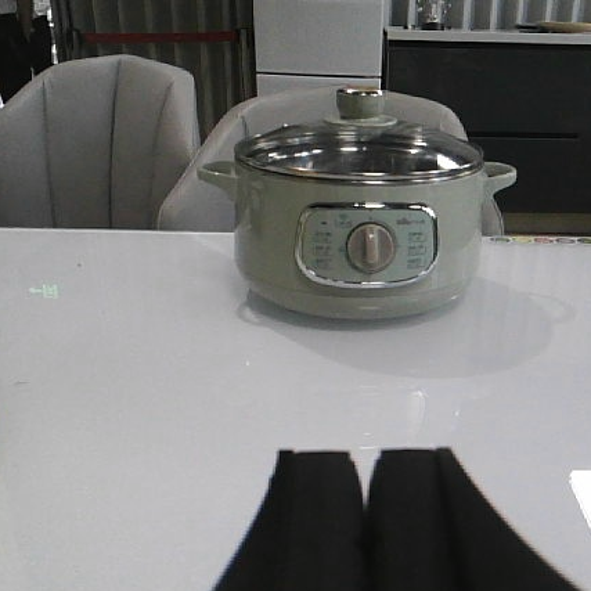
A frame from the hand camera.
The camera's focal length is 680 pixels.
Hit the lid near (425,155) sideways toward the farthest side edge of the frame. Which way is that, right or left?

left

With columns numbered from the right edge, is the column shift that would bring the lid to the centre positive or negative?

positive

